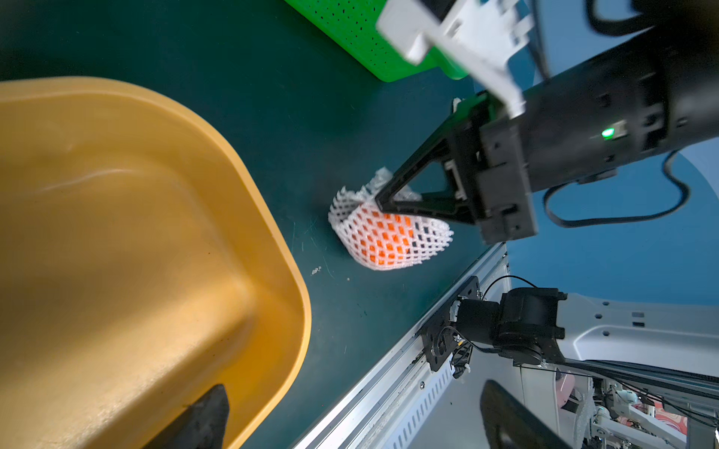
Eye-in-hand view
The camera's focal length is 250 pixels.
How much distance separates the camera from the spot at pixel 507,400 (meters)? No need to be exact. 0.08 m
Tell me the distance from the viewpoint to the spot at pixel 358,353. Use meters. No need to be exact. 0.28 m
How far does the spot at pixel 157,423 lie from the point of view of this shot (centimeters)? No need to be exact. 15 cm
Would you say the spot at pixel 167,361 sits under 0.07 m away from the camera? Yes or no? No
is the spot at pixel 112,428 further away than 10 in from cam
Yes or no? No
